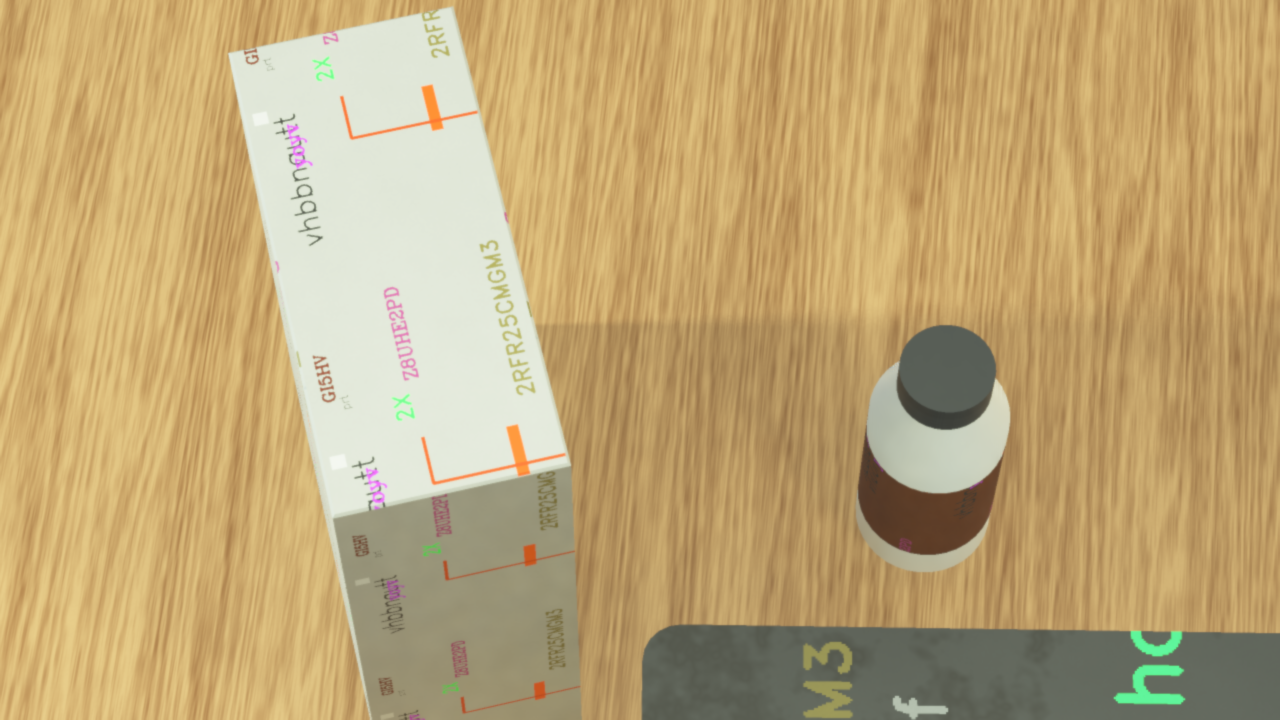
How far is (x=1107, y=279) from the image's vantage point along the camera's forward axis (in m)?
1.246

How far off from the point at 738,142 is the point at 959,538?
0.178m

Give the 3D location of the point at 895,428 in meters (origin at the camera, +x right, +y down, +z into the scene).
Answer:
(0.080, 0.021, 1.125)

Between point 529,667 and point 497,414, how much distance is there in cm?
14.7

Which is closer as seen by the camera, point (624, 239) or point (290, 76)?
point (290, 76)

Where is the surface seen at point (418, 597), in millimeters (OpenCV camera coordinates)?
(-64, 69, 1043)

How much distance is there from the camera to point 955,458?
1.124 m

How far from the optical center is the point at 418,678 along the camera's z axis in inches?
43.30

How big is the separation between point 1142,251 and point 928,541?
14.7 centimetres

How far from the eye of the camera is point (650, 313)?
1.240 m

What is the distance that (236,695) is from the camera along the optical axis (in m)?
1.180

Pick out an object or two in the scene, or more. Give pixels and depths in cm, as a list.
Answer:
- box (417,371): 99.7 cm

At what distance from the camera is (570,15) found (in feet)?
4.240

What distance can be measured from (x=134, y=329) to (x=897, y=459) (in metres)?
0.280

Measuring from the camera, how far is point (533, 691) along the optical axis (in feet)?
3.720

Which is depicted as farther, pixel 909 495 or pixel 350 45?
pixel 909 495

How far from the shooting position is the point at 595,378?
1.230 metres

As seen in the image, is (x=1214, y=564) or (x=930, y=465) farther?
(x=1214, y=564)
